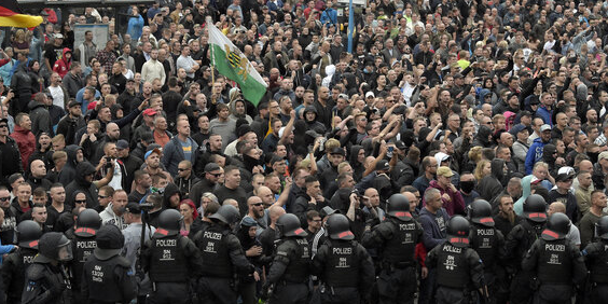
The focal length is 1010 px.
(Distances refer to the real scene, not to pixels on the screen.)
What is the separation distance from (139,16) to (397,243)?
12894 mm

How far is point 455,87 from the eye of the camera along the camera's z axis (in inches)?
743

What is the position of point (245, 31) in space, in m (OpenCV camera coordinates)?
(-1.31, -2.69, 22.48)

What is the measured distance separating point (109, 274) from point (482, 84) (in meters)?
11.2

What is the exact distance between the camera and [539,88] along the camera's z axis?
1837 centimetres

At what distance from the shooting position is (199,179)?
13143 mm

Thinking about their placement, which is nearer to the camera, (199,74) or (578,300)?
(578,300)

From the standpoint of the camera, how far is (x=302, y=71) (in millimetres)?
19901

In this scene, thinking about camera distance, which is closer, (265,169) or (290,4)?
(265,169)

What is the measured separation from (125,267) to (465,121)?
26.3 feet

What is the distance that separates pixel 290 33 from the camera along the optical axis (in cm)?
2271

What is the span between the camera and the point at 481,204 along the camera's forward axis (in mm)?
11422

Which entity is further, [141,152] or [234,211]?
[141,152]

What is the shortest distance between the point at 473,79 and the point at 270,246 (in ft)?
29.2

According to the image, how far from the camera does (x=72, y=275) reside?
10.6m

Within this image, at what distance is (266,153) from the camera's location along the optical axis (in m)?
14.6

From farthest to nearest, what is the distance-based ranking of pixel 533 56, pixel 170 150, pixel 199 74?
pixel 533 56, pixel 199 74, pixel 170 150

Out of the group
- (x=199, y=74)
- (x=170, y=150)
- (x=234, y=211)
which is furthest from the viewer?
(x=199, y=74)

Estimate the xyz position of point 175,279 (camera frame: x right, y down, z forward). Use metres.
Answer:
(-1.36, 1.35, 10.64)

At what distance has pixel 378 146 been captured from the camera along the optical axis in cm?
1457

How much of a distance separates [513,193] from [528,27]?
1544 centimetres

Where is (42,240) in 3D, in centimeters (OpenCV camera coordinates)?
(-264, 90, 1014)

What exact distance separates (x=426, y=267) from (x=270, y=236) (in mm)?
1940
